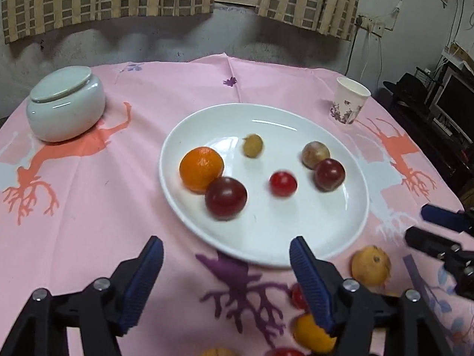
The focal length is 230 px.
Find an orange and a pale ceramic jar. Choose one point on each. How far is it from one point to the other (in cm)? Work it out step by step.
Orange: at (201, 165), depth ≈ 22.4 cm
Pale ceramic jar: at (67, 101), depth ≈ 24.8 cm
Offset in the image plane ≈ 21.7 cm
Depth offset = 24.8 - 22.4 = 2.4 cm
Straight-line distance = √(offset in the image plane² + depth offset²) = √(21.7² + 2.4²) = 21.8 cm
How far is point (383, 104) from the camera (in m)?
1.116
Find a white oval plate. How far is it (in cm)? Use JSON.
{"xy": [330, 221], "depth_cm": 24.4}
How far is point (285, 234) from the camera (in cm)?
22.7
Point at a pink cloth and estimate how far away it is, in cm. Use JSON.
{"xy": [54, 218], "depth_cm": 19.8}
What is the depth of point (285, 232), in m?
0.229
